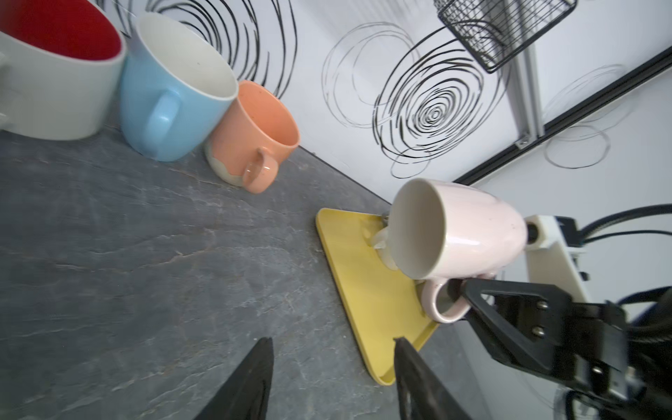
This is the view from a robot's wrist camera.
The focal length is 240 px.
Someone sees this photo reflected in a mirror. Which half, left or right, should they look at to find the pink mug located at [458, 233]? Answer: left
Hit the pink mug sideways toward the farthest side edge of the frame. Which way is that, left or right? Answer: left
